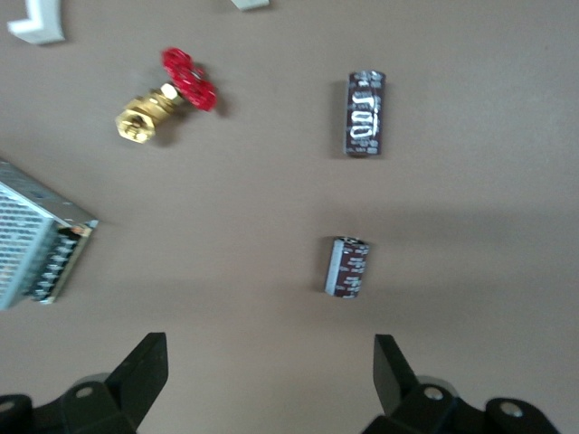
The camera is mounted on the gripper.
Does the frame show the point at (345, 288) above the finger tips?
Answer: yes
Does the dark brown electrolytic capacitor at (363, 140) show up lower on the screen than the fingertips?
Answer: no
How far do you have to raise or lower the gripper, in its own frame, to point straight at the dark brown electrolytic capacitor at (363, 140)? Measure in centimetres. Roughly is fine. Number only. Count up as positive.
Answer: +11
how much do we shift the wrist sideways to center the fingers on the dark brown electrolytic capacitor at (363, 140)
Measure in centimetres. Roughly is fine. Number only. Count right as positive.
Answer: +6
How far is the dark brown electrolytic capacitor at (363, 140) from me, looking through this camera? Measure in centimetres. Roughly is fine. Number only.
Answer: 27
